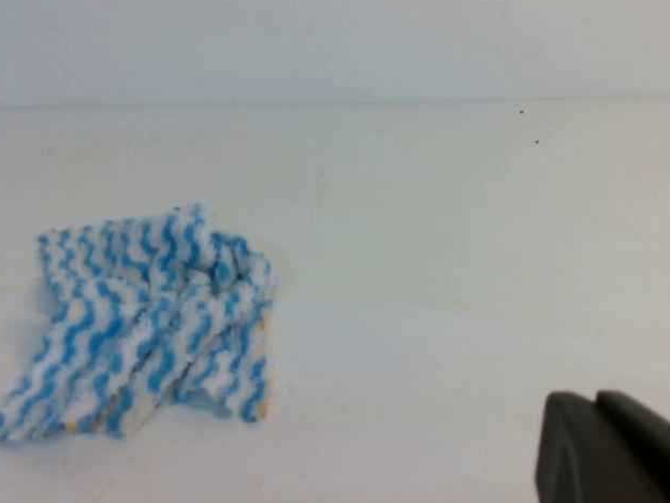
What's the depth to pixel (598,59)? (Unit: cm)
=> Depth: 58.3 centimetres.
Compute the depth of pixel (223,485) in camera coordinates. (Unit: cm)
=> Pixel (223,485) sits about 28.3 centimetres away.
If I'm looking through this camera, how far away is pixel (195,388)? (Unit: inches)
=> 12.6 inches from the camera.
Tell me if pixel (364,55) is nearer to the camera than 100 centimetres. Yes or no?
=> yes
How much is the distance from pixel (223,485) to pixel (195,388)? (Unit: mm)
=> About 55 millimetres apart.
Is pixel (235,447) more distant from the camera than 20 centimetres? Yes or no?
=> yes
